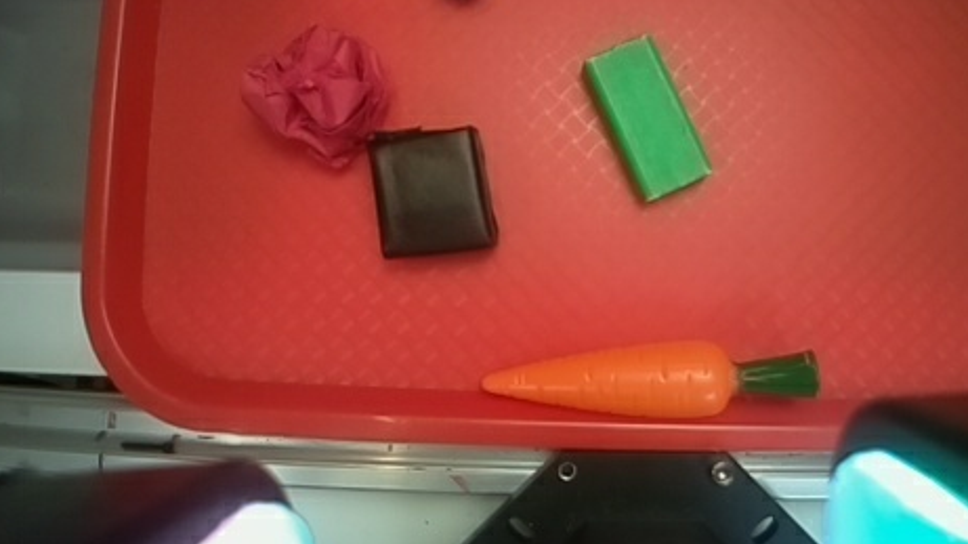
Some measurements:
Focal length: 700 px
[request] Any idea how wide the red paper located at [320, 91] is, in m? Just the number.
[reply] 0.044
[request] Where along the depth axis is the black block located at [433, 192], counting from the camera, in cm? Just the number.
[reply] 25.3
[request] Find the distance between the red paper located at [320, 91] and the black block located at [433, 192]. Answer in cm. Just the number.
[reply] 5.2
